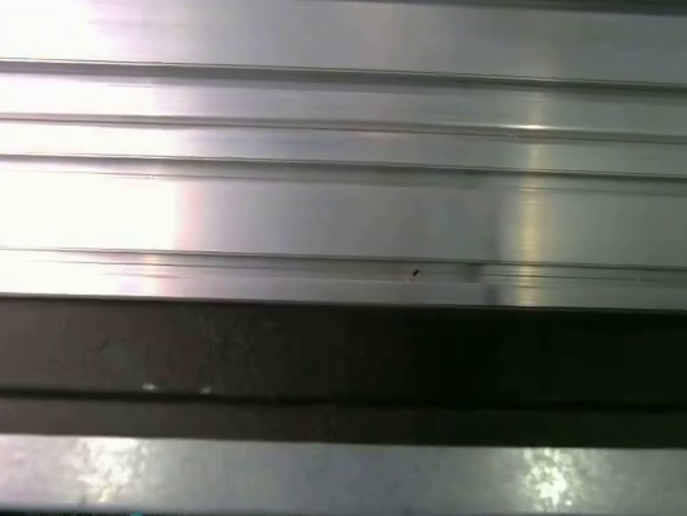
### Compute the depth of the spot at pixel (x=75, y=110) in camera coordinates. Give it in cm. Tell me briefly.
Depth: 21.5 cm.

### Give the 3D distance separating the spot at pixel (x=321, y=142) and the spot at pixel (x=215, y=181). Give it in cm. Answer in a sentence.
They're about 4.8 cm apart.

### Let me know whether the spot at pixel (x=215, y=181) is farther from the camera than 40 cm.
No.

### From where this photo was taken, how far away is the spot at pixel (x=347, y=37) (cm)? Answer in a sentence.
It's 21.6 cm away.

